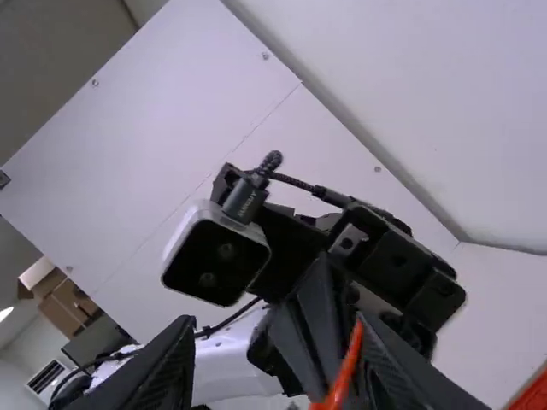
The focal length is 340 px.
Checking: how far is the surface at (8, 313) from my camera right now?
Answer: Somewhere near 348.8 centimetres.
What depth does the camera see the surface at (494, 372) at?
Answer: 54.1 centimetres.
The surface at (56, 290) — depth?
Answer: Looks like 271.9 centimetres.
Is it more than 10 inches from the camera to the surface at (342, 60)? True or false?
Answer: true
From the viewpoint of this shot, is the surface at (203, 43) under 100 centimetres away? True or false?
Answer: true
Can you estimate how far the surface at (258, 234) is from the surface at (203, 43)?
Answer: They're about 83.9 centimetres apart.
